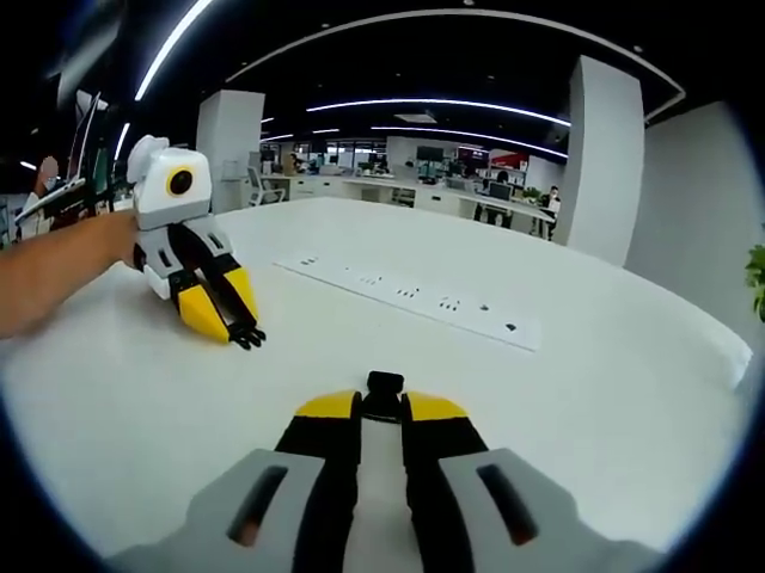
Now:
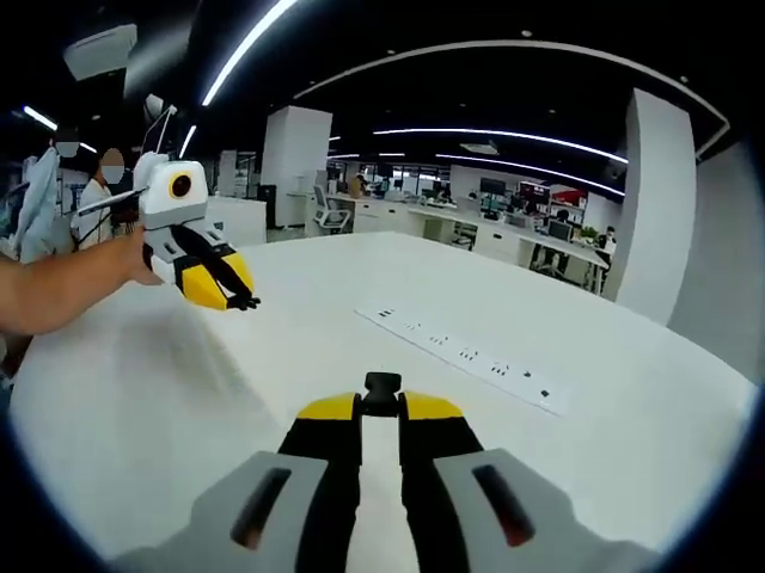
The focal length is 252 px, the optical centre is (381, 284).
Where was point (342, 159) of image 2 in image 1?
[276, 141]
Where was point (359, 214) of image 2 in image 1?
[294, 191]
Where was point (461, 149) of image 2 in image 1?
[397, 120]
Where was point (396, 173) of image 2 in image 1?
[331, 150]
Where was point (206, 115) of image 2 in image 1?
[139, 109]
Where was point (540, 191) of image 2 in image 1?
[479, 155]
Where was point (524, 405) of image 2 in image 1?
[493, 342]
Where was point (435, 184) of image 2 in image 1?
[371, 156]
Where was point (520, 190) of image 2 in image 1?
[458, 156]
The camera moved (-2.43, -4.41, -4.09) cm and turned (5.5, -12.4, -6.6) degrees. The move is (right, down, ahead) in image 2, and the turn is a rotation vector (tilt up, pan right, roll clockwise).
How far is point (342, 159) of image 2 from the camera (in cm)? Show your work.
Same point in image 1: (276, 141)
Lens distortion: too large to triangulate
Estimated depth: about 525.5 cm
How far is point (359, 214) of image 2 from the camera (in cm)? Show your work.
Same point in image 1: (294, 191)
Lens distortion: too large to triangulate
Estimated depth: about 292.8 cm
